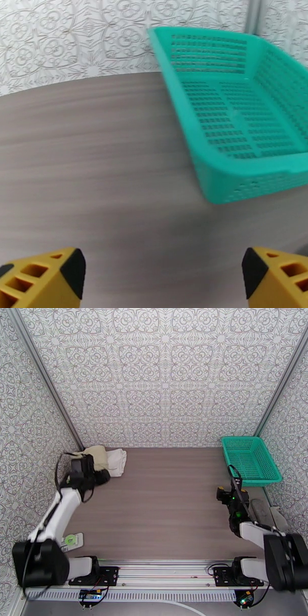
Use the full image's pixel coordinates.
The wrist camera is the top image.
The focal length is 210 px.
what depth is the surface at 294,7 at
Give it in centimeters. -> 24.5 centimeters.
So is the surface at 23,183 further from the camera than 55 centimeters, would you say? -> Nope.
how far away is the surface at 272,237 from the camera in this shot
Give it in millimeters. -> 183 millimeters.
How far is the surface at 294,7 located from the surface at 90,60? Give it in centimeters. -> 43.4 centimeters.
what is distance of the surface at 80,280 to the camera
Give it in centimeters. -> 8.4 centimeters.
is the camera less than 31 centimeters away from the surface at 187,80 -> Nope.
